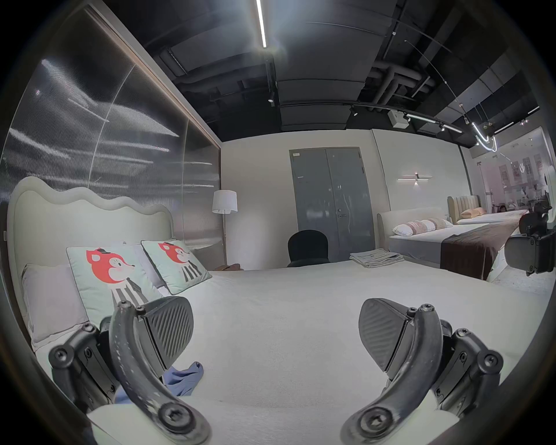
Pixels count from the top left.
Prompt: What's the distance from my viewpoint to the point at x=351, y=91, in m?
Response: 1.80 metres

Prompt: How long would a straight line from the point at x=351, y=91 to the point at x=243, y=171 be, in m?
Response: 2.34 metres

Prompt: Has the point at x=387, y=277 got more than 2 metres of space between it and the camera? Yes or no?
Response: no

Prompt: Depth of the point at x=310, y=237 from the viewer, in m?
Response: 1.98 metres

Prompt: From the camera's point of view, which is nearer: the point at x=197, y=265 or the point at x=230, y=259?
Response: the point at x=197, y=265

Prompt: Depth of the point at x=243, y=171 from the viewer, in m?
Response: 2.95 metres

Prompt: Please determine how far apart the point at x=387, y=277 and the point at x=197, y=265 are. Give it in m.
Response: 1.18 metres

